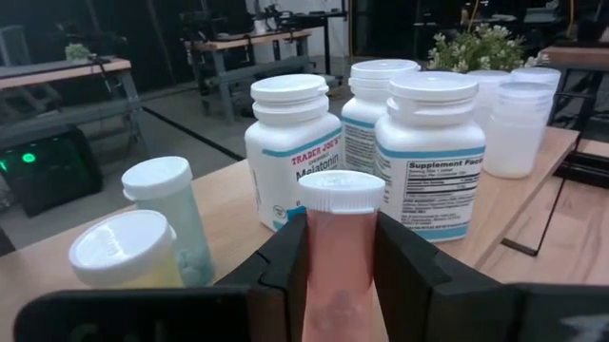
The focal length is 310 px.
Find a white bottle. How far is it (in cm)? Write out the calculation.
Location: (430, 147)
Edge pixels: (375, 157), (482, 157)
Size in the image = 482 - 375 = 107 px
Actual size ≈ 4.9 cm
Depth = focal length · actual size / size in the image = 310 · 4.9 / 107 = 14.2 cm
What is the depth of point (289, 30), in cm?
409.5
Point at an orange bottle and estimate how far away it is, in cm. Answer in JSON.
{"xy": [340, 237], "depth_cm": 9.1}
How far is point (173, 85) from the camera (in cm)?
427.8
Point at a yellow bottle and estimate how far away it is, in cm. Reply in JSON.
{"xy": [125, 252], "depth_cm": 8.7}
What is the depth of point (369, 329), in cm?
10.1
